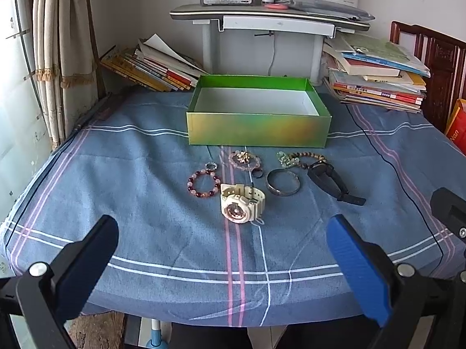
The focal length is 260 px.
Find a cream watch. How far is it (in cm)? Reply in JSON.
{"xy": [242, 203], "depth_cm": 32.8}
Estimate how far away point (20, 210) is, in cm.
33.4
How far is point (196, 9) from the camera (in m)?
0.52
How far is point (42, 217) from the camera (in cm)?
33.4
